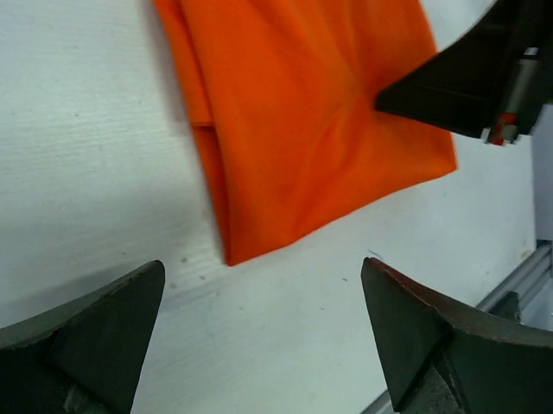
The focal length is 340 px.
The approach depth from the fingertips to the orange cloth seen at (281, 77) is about 12.0 cm.
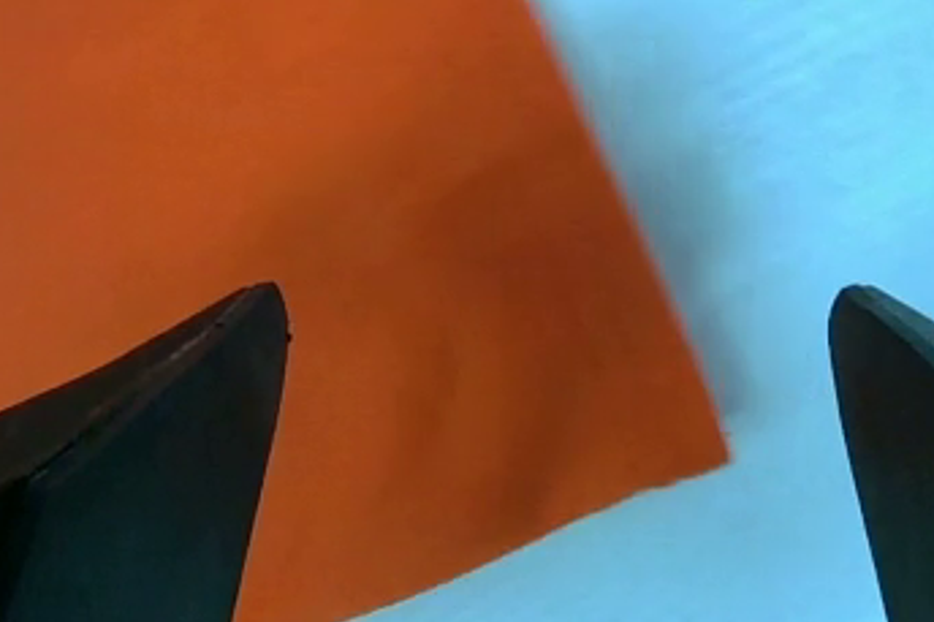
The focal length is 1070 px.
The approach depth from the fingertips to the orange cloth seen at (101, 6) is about 5.3 cm.
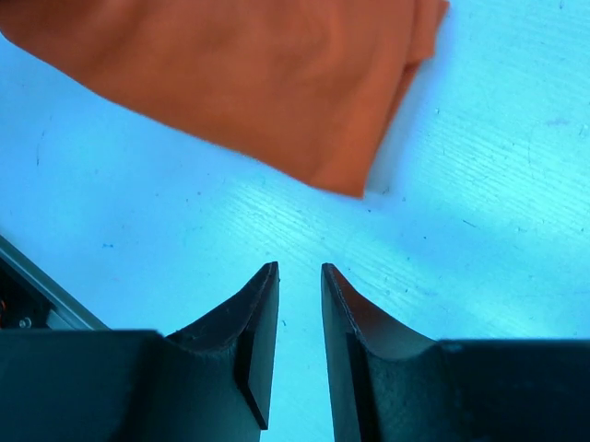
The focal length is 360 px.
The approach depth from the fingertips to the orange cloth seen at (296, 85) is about 13.4 cm.
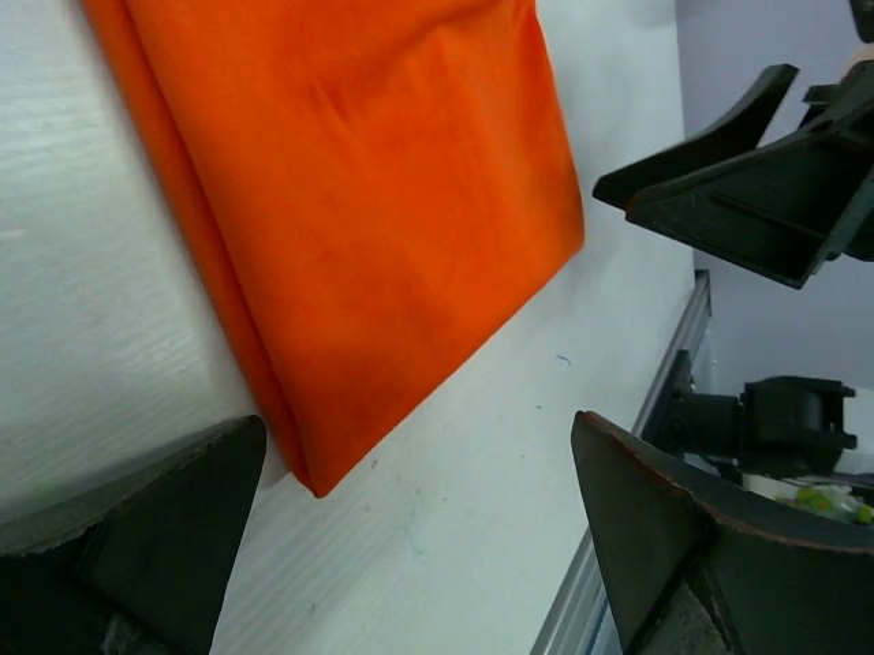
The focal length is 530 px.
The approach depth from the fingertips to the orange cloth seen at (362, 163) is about 7.0 cm.
